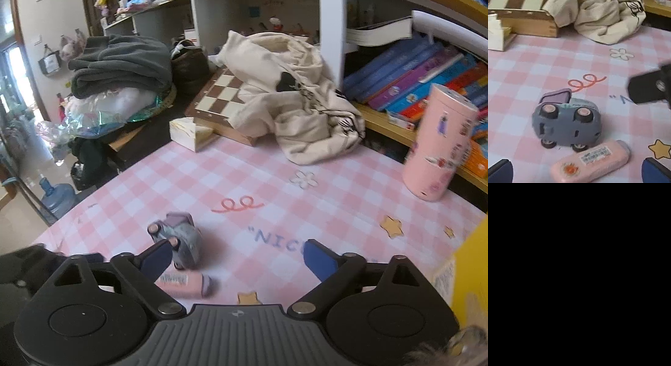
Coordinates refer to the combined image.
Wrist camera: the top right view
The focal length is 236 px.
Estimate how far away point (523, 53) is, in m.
0.347
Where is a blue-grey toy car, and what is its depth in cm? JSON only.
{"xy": [566, 122], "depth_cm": 20.1}
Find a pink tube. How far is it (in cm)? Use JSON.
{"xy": [590, 164], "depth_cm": 18.8}
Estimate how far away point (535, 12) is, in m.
0.356
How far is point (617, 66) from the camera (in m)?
0.342
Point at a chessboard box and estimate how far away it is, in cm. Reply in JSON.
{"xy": [515, 4], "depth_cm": 36.4}
